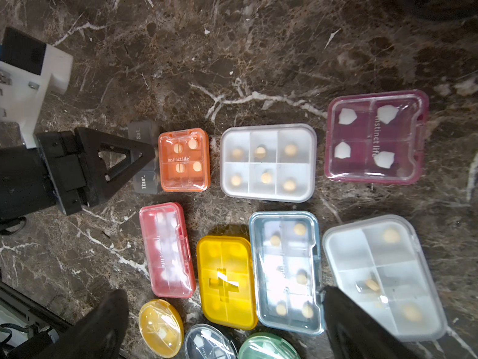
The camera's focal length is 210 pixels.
how much distance between gripper fingers and the orange pillbox
1. 293 millimetres 2. 475 millimetres 3. 181 millimetres
3
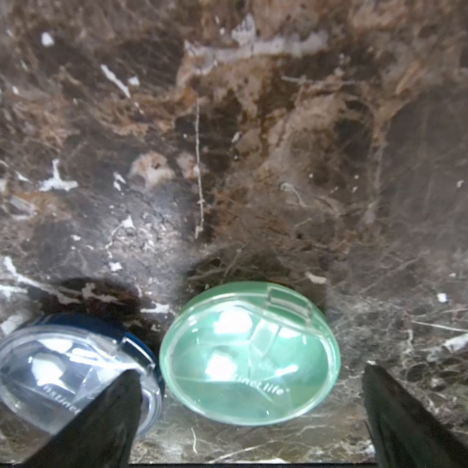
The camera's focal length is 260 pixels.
how much distance between gripper fingers and the green round pillbox
13 millimetres.
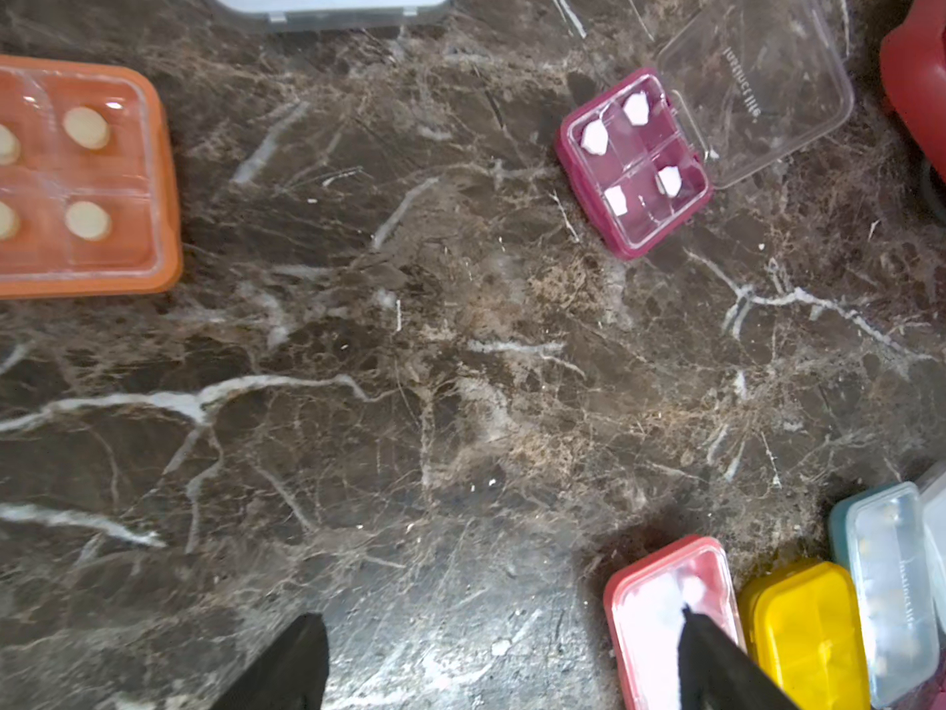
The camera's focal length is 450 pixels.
how much distance between gripper fingers and the magenta box near column 651, row 147
1. 107 millimetres 2. 221 millimetres
2
